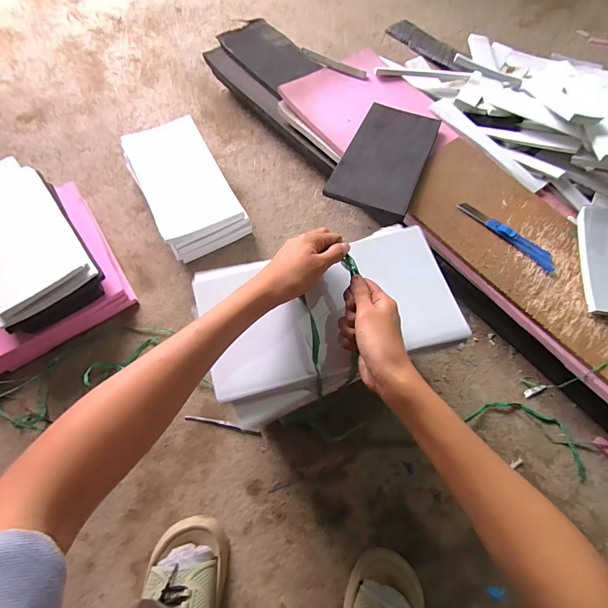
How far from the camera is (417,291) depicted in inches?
15.85

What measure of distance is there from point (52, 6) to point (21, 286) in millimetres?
1077

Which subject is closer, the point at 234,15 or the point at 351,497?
the point at 351,497

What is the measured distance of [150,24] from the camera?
100.6 centimetres

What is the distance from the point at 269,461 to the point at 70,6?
4.703ft

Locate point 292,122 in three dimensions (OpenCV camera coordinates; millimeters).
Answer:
(-24, -394, 739)

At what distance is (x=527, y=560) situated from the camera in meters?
0.229

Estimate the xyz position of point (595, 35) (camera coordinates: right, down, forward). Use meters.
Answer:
(0.857, -0.790, 1.000)

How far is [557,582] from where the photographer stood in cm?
21.7

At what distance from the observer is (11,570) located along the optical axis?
160 millimetres

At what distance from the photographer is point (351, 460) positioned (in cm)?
54.4

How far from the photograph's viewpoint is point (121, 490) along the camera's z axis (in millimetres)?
512

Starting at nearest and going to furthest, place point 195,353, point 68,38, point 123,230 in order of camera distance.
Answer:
point 195,353, point 123,230, point 68,38

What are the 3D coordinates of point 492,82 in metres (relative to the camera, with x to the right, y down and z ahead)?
(0.422, -0.494, 0.760)

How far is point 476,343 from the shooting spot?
24.94 inches

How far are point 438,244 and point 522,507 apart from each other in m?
0.453

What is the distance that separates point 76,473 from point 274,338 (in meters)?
0.213

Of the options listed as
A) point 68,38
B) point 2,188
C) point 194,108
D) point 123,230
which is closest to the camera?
point 2,188

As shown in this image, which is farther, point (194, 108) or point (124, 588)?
point (194, 108)

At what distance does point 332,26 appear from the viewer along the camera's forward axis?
1003 millimetres

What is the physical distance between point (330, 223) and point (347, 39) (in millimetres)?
644

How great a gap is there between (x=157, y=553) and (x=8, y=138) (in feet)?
3.173
